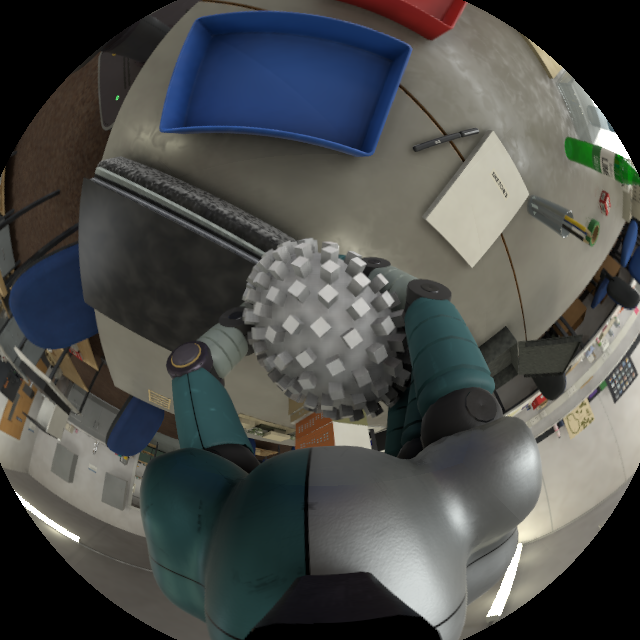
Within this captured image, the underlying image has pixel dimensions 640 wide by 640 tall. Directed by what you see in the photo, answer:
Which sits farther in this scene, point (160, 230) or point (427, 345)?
point (160, 230)

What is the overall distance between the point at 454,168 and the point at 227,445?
0.414m

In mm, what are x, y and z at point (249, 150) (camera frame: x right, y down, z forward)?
(-94, -227, 208)

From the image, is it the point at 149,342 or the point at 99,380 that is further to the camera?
the point at 99,380

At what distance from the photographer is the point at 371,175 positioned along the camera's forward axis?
0.797ft

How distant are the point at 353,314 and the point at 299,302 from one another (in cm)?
2.9

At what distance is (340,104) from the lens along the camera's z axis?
0.168 m

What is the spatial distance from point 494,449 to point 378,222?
0.323m

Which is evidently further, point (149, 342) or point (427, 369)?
point (149, 342)

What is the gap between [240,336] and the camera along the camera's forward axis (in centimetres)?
15.1

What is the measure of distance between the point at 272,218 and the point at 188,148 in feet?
0.578

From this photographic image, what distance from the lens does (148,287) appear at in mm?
232

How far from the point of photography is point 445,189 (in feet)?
0.803

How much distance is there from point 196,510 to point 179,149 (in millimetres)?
371

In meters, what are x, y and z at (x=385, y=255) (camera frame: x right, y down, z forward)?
(0.110, -0.109, 0.333)

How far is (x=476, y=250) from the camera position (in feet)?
1.012

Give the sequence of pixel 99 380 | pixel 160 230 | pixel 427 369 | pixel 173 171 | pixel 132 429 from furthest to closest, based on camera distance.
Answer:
pixel 99 380
pixel 132 429
pixel 173 171
pixel 160 230
pixel 427 369

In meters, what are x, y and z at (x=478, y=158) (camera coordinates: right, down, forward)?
(0.248, -0.253, 0.193)

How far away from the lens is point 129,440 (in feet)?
2.292

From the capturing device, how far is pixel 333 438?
0.391 meters

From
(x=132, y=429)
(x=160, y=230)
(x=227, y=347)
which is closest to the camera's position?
(x=227, y=347)

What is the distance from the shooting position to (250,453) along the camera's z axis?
8.2 cm

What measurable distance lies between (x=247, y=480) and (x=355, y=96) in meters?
0.351
